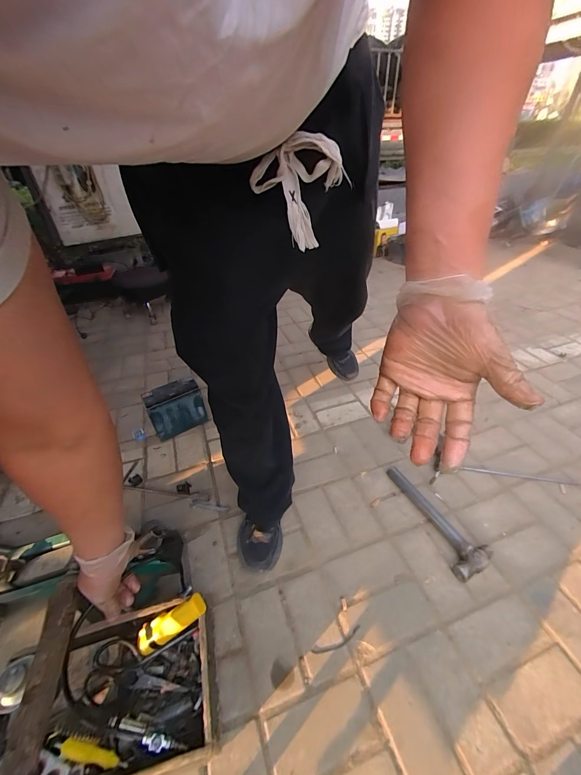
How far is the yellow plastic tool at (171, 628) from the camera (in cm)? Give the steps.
Edge pixels: (136, 645), (205, 603)
Real size parallel to the image plane ≈ 15.1 cm
Apparent size = √((205 − 136)² + (645 − 603)²) = 81 px
Focal length ≈ 310 px
Distance from the camera = focal length × real size ÷ apparent size = 310 × 15.1 ÷ 81 = 57.8 cm
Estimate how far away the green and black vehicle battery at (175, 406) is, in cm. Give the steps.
Edge pixels: (149, 420), (203, 397)
Real size parallel to the image plane ≈ 19.4 cm
Apparent size = √((203 − 149)² + (420 − 397)²) = 59 px
Distance from the camera = focal length × real size ÷ apparent size = 310 × 19.4 ÷ 59 = 101.9 cm
